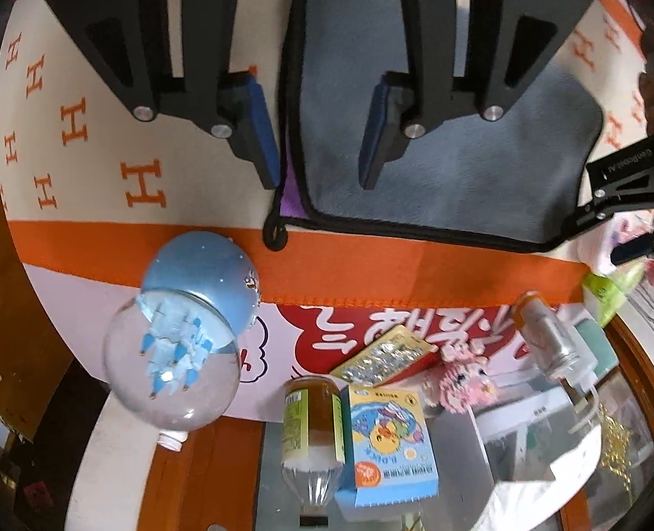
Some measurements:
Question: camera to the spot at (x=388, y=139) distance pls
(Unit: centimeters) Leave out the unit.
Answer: 8.1

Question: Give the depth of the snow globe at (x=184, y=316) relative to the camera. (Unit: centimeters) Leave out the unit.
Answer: 16.1

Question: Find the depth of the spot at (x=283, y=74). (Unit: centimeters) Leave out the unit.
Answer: 14.4

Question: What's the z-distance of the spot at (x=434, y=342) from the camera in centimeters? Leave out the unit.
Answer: 30.6

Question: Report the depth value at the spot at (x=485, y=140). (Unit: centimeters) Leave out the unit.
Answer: 16.9

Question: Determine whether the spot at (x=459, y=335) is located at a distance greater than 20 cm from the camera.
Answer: yes

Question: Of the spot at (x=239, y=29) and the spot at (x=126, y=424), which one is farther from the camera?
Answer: spot at (x=126, y=424)

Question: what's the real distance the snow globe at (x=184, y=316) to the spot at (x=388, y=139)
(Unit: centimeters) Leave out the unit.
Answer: 16.1

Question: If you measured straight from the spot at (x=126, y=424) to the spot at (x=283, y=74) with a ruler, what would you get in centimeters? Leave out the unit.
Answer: 60.9

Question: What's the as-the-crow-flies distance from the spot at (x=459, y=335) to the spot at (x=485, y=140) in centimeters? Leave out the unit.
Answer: 23.2

